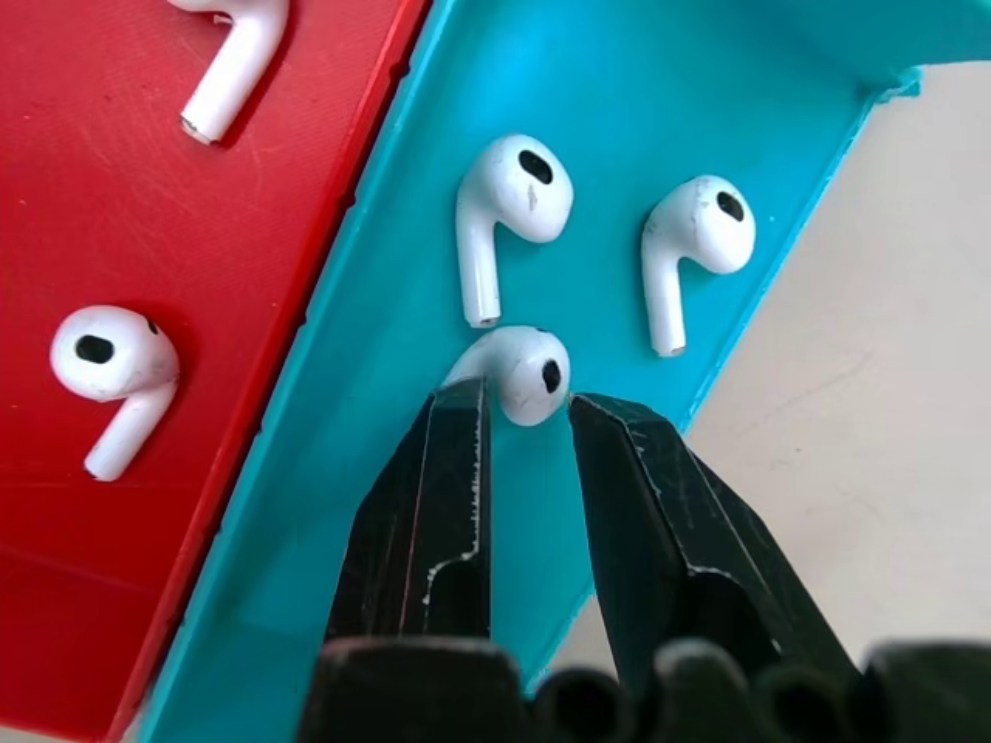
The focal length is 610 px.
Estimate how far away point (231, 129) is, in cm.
9.6
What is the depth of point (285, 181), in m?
0.10
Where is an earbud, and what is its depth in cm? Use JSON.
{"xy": [112, 355], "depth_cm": 9.2}
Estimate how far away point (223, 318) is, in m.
0.10
